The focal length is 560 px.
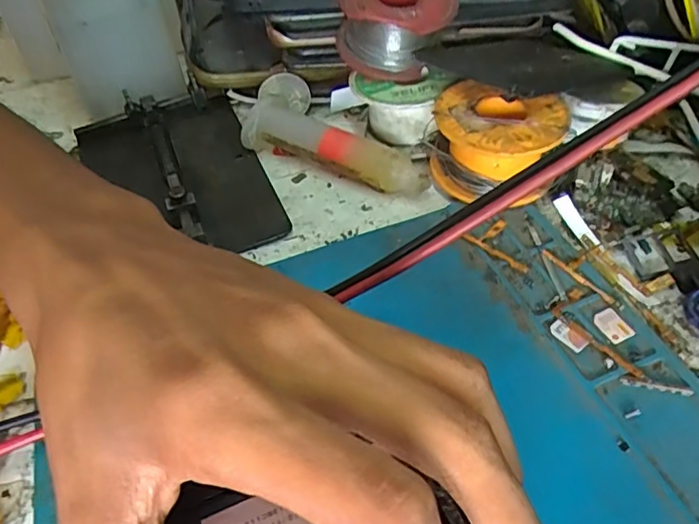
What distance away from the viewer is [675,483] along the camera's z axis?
0.509 ft

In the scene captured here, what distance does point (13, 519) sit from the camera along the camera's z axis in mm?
161

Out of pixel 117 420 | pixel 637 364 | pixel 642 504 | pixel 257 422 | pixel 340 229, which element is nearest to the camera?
pixel 257 422

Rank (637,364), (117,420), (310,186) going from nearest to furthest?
(117,420) < (637,364) < (310,186)

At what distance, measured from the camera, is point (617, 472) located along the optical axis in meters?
0.158

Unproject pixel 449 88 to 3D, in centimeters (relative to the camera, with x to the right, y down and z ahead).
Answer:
(4.2, -7.3, 23.6)

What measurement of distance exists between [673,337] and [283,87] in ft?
0.676

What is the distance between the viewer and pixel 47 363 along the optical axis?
14.5cm

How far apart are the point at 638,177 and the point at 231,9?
21.0 cm

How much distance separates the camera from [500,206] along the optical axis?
0.159 m

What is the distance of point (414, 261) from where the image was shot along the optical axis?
0.170m

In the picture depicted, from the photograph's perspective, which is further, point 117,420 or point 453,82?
point 453,82

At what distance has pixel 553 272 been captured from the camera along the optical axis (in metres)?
0.206

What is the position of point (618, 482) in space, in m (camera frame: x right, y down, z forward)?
(0.075, 0.061, 0.156)

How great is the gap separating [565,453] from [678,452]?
0.106 ft

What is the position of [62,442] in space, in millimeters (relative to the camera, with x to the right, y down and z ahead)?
(-69, 44, 136)

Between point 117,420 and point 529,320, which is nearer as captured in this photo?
point 117,420

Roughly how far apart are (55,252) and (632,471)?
17.4 centimetres

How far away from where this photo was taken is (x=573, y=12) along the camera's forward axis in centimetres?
28.8

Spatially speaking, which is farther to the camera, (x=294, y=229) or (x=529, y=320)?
(x=294, y=229)

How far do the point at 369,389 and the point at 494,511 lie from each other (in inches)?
1.46

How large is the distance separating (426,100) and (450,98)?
0.036 ft

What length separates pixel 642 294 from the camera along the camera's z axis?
19.9 cm
